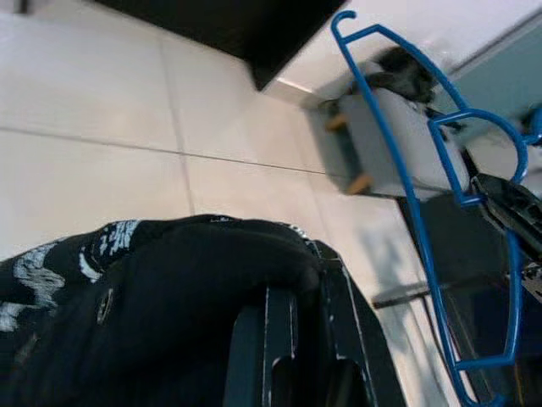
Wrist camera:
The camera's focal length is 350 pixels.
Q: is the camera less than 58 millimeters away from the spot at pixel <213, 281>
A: Nope.
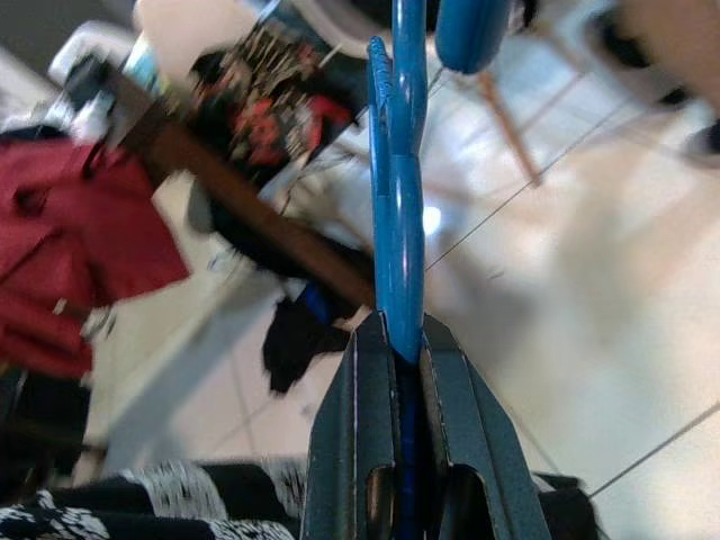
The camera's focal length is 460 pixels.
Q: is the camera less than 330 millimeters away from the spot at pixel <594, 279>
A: Nope.
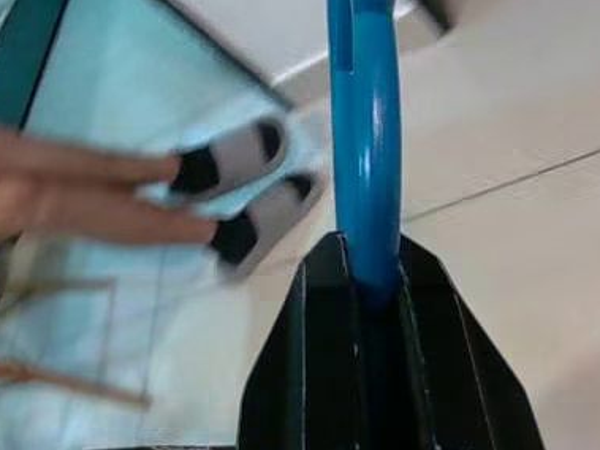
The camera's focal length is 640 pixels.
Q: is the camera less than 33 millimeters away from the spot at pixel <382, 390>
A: Nope.
